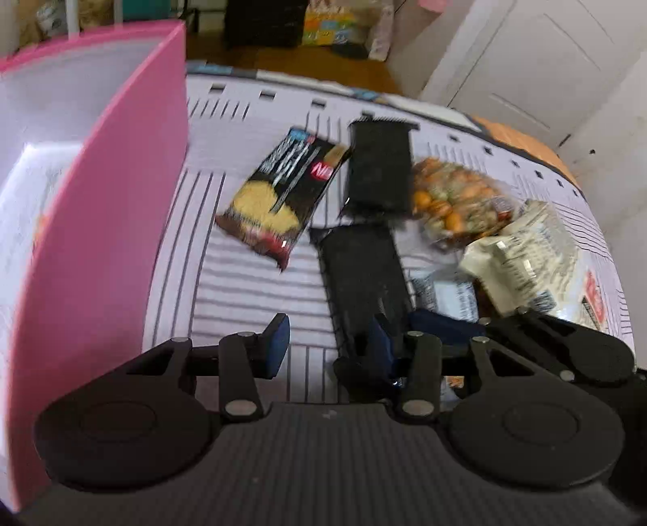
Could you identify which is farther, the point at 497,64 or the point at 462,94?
the point at 462,94

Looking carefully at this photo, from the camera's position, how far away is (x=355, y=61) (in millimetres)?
1308

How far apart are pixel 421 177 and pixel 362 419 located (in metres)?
0.225

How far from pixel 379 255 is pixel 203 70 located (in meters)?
0.297

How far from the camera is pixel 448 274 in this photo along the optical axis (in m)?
0.198

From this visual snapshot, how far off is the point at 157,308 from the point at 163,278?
2.0cm

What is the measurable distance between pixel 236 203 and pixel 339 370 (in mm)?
125

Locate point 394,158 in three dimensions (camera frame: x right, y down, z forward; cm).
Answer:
(5.6, -7.7, 24.4)

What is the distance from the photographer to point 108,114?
0.085 meters

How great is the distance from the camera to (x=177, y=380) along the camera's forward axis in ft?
0.217

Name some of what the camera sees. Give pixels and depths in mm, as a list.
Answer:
- striped white cloth (242, 291): 179 mm

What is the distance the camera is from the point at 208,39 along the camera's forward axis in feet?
3.620

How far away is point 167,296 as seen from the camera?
16.5 centimetres

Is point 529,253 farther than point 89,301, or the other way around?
point 529,253

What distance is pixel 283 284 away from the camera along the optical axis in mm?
189

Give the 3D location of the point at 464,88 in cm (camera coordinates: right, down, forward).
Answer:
(58.6, -69.1, 106.8)

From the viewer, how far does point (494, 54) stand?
89.5 cm

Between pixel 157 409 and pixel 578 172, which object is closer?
pixel 157 409
